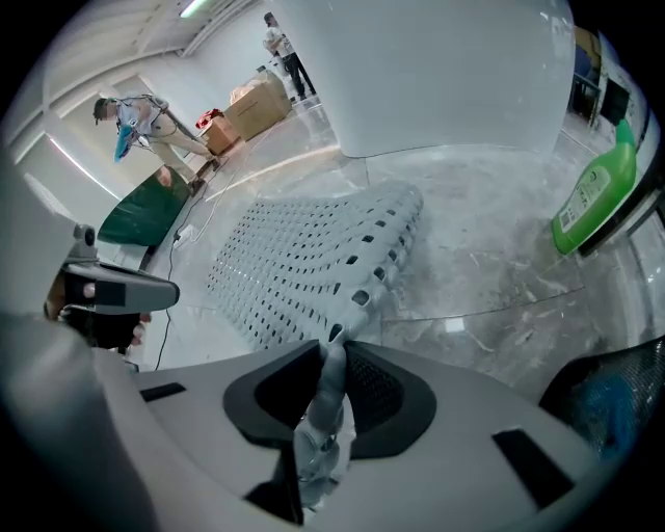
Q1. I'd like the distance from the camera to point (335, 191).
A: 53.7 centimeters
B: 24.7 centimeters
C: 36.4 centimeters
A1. C

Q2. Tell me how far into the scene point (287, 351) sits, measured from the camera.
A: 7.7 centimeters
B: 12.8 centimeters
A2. A

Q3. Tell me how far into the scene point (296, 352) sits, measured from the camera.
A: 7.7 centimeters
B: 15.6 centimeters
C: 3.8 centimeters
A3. A

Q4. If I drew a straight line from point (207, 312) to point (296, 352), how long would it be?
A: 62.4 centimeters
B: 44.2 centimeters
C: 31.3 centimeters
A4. B

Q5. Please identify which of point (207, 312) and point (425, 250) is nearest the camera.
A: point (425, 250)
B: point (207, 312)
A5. A

